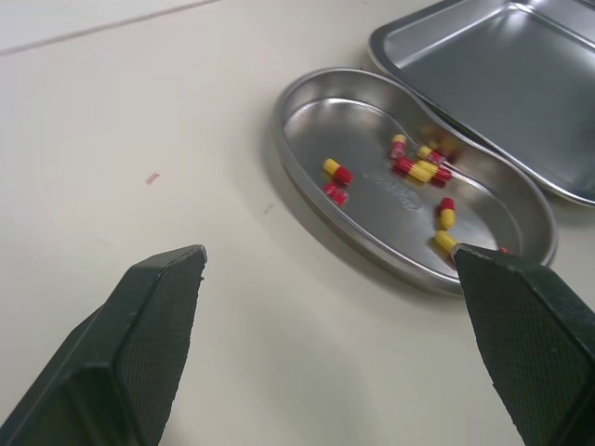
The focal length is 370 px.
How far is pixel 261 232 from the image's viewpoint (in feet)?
0.601

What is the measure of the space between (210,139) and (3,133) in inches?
4.23

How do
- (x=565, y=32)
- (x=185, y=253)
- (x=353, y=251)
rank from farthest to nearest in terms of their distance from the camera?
(x=565, y=32), (x=353, y=251), (x=185, y=253)

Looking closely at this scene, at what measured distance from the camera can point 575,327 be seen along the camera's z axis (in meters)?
0.060

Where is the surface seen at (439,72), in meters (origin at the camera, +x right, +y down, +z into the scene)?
(0.115, -0.125, 0.299)

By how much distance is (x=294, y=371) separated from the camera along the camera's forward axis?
0.491 feet

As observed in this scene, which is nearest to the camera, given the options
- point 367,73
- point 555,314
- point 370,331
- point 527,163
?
point 555,314

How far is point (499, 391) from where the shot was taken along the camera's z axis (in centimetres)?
7.9

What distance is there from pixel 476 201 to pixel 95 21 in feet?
0.941

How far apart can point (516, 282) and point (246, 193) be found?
14.4cm

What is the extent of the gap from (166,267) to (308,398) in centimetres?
9.6

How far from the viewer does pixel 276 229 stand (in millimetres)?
186

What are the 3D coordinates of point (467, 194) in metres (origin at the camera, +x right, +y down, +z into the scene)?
(0.103, -0.018, 0.224)

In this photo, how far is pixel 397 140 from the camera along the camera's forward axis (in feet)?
0.786

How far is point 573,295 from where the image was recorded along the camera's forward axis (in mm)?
67

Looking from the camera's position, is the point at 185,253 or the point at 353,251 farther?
the point at 353,251

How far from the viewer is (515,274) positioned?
74mm

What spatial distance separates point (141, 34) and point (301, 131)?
142mm

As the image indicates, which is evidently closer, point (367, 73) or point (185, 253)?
point (185, 253)

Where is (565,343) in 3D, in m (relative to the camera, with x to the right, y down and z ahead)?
(0.044, 0.020, 0.060)

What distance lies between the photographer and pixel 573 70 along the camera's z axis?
1.123 feet

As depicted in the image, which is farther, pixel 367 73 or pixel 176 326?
pixel 367 73

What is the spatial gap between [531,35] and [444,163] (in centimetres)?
24.7
